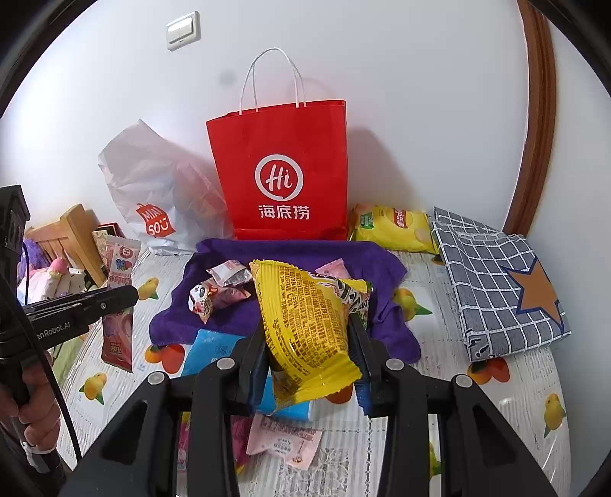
In this image, the depth of the checked cloth located at (496, 283) is roughly 13 in.
The nearer to the camera, of the pink wrapper located at (284, 443) and the yellow snack bag located at (305, 325), is the yellow snack bag.
Checking the surface at (278, 453) against the surface at (141, 132), the one with less depth is the surface at (278, 453).
The camera is separated from the surface at (346, 245) by 17 in.
From where the picture was taken, the surface at (124, 161) is about 12 in away.
The extra depth of the surface at (140, 278) over the surface at (320, 95) is 2 in.
